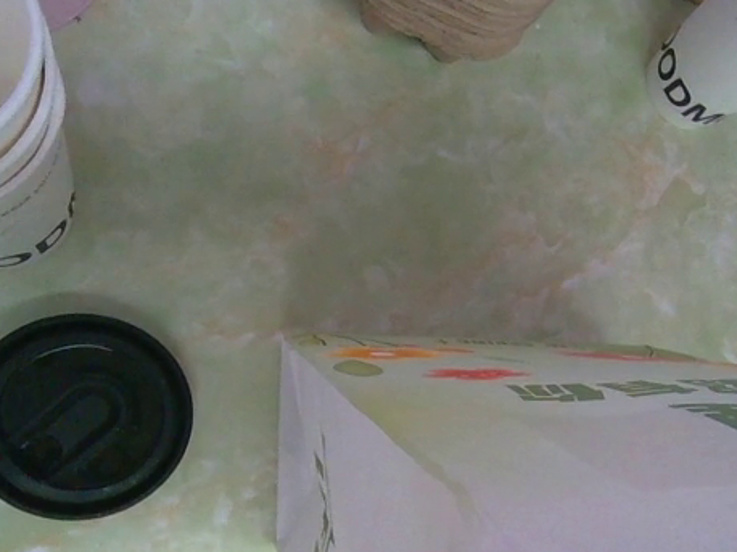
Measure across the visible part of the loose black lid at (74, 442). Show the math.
Physical size: about 8.7 cm
Edges: (74, 314), (74, 519)
Size in the image = 519 - 314 = 205 px
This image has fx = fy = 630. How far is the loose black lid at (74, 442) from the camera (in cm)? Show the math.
Distance = focal length * physical size / size in the image = 630 * 8.7 / 205 = 26.7 cm
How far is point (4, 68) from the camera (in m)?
0.229
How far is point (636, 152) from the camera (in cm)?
42.5
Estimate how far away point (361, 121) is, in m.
0.355
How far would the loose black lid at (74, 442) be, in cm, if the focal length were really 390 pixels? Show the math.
Distance = focal length * physical size / size in the image = 390 * 8.7 / 205 = 16.6 cm
